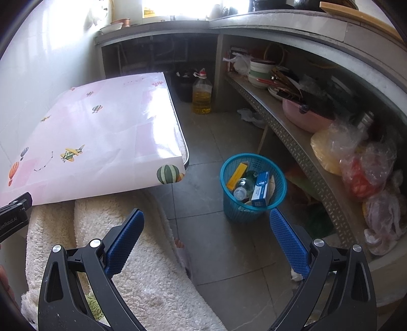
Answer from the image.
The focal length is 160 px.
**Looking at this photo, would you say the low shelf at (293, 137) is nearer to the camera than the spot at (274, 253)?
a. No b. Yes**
b

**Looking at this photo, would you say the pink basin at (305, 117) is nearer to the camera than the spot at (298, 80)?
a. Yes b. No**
a

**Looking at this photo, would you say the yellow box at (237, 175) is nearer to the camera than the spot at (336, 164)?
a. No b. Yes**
a

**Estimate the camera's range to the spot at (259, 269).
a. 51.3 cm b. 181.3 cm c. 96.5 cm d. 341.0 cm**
a

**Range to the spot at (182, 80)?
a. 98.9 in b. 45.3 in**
b

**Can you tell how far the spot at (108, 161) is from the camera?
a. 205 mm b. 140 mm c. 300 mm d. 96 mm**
a

